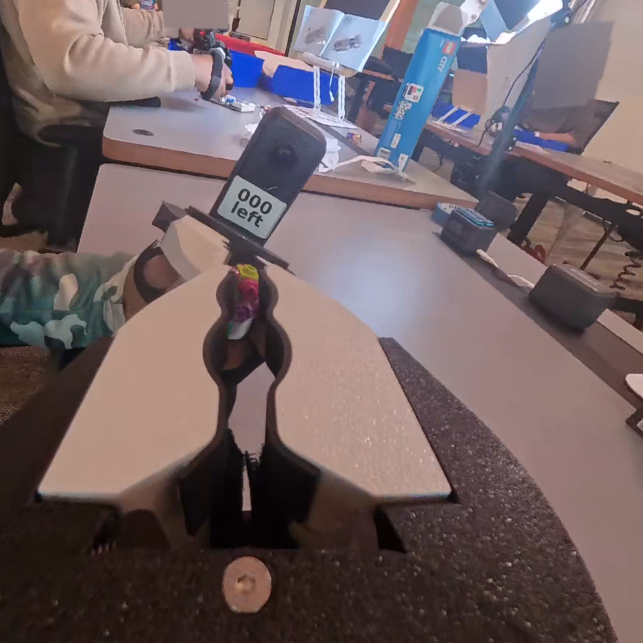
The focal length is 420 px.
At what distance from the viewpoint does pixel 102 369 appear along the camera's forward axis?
0.262ft

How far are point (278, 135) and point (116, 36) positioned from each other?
3.004 feet

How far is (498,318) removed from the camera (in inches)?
22.65

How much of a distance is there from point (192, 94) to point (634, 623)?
4.114 ft

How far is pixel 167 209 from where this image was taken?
18.8cm

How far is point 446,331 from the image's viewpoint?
0.507m

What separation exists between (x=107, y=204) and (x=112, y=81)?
45.7 centimetres

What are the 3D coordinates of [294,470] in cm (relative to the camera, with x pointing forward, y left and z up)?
(7.2, 0.5, -2.5)

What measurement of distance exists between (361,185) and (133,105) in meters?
0.510

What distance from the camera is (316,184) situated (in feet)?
2.505

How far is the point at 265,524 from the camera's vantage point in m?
0.219

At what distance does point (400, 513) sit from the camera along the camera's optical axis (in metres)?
0.067

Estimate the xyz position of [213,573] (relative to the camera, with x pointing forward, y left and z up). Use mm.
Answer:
(51, 14, -31)

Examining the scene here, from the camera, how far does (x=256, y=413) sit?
31.4 cm

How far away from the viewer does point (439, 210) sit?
0.837 meters

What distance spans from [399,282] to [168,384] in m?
0.515

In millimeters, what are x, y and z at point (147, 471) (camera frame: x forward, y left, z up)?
(64, 28, -24)
